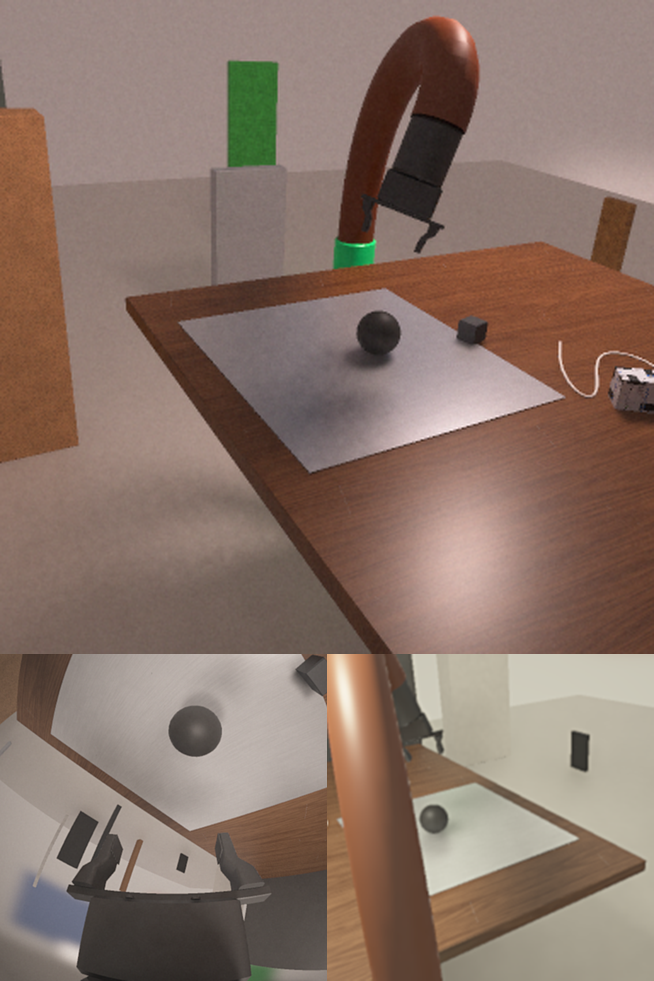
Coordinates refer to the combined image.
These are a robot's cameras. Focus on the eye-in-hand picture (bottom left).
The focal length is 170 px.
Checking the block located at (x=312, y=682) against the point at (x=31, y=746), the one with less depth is the block located at (x=312, y=682).
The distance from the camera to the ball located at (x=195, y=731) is 15.9 centimeters.
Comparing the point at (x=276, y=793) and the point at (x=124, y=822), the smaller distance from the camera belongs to the point at (x=276, y=793).
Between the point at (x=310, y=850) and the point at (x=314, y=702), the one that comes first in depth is the point at (x=314, y=702).
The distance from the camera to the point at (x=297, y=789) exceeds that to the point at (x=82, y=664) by 7.7 centimeters.
